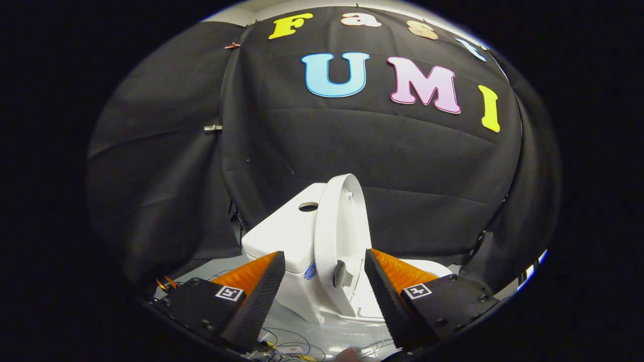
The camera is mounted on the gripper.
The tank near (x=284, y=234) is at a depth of 29cm.
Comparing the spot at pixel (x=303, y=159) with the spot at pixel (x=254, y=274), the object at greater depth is the spot at pixel (x=303, y=159).
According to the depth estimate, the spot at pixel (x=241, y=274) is 10cm from the camera.
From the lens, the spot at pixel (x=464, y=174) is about 64cm away.
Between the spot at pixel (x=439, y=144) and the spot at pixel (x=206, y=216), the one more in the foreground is the spot at pixel (x=439, y=144).
